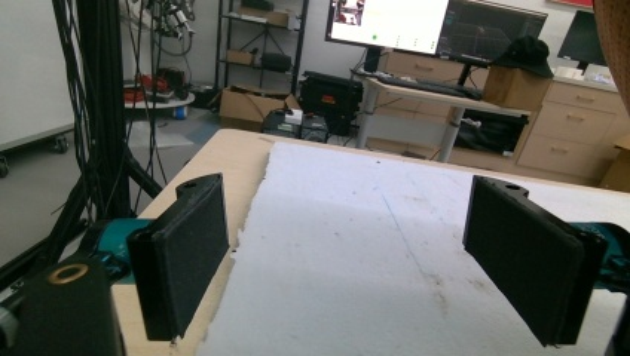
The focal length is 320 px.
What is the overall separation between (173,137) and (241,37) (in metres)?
1.48

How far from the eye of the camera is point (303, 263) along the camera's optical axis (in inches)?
9.33

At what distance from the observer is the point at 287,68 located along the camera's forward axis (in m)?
3.12

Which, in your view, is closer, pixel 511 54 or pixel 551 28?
pixel 511 54

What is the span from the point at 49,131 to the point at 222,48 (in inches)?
71.85

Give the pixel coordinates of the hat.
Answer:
[614,45]

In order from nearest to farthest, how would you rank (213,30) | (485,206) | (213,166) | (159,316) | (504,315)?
(159,316) → (485,206) → (504,315) → (213,166) → (213,30)

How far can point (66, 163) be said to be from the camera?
176.7cm

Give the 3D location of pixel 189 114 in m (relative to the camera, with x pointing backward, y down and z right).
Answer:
(-2.883, -0.568, -1.126)

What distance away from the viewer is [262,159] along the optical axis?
17.59 inches

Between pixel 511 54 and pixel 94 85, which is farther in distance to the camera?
pixel 511 54

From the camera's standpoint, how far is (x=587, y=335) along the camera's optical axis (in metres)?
0.22

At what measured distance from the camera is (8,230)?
1.22m

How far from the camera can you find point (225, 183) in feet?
1.20

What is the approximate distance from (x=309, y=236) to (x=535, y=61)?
175.6cm

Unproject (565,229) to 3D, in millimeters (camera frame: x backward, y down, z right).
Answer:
(-72, 11, 56)

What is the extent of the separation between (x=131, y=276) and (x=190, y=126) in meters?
2.72

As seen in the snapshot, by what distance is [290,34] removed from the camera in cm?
319.1
